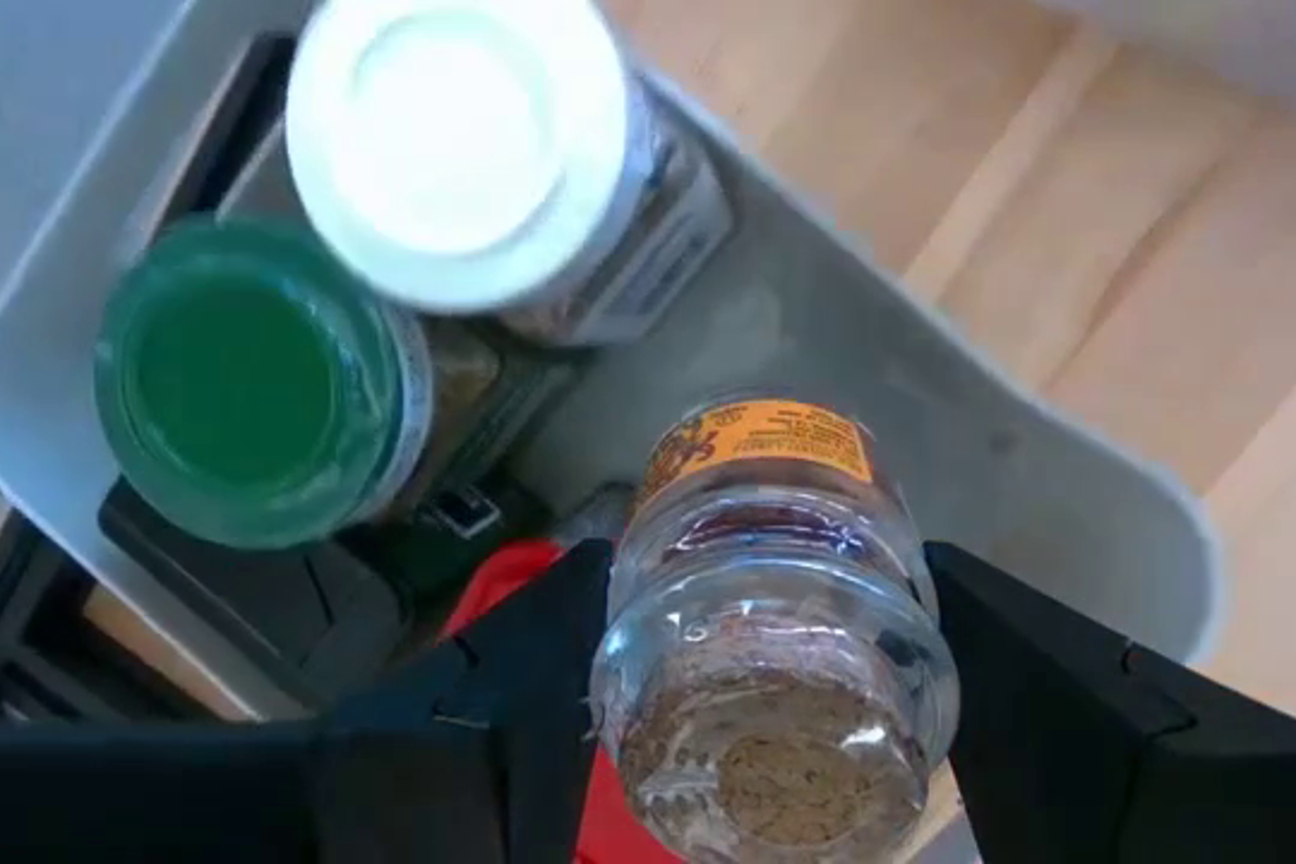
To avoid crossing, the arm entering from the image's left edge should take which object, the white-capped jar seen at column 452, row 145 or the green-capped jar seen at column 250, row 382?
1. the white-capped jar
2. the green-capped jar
2.
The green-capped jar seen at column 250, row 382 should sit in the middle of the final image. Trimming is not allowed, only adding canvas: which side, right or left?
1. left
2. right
1.
